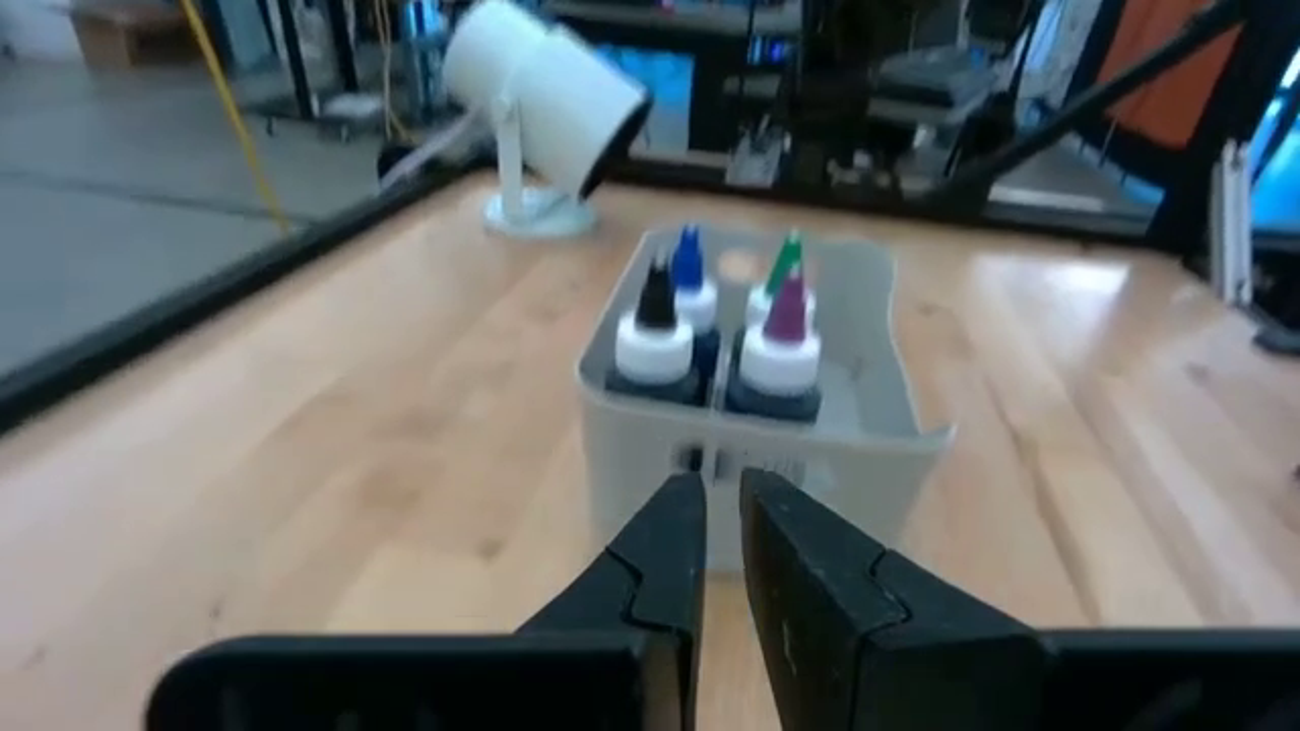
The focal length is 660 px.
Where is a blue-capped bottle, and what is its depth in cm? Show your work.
Location: (693, 285)
Edges: (687, 226), (708, 401)
Span in pixels = sqrt((708 - 687)^2 + (401 - 226)^2) = 176 px
Real span ≈ 7.4 cm
Depth = focal length * real span / span in pixels = 660 * 7.4 / 176 = 27.8 cm
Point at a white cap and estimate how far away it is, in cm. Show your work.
Location: (653, 352)
Edges: (616, 349), (691, 349)
Span in pixels = 691 - 616 = 75 px
Real span ≈ 2.7 cm
Depth = focal length * real span / span in pixels = 660 * 2.7 / 75 = 23.8 cm
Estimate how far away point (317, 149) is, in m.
3.437
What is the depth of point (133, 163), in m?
3.154
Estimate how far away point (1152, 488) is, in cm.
34.1
